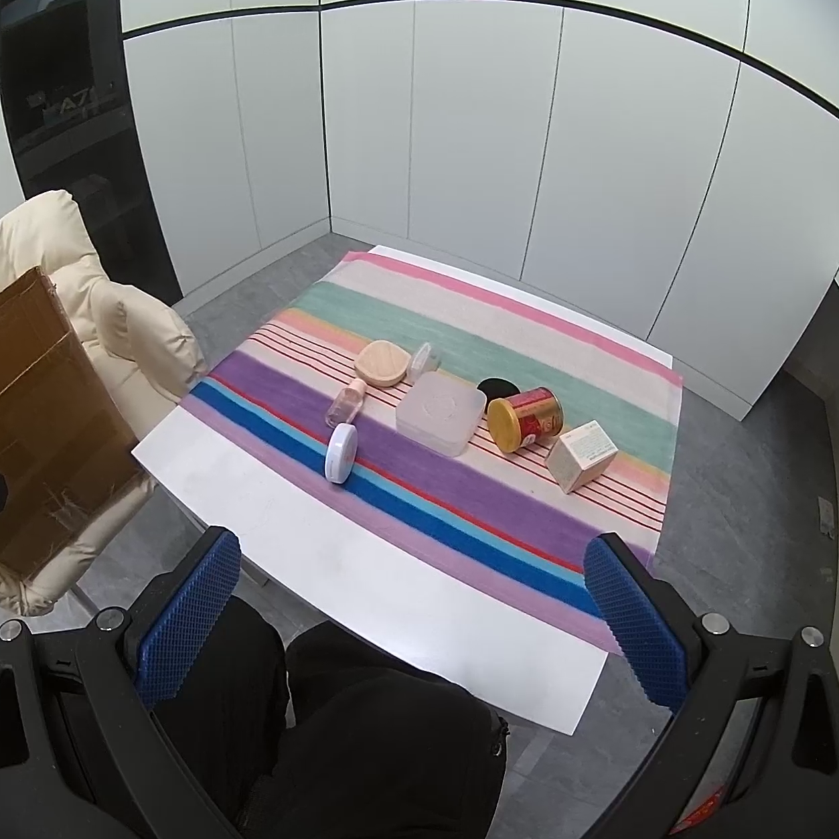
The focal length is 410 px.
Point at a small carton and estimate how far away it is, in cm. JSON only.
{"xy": [580, 452], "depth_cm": 36.8}
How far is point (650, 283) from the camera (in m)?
1.021
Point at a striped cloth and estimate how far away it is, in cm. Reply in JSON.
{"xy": [483, 516], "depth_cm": 38.2}
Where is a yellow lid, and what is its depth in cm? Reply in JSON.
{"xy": [502, 422], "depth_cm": 41.0}
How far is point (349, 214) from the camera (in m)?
1.581
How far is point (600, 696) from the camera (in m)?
0.626
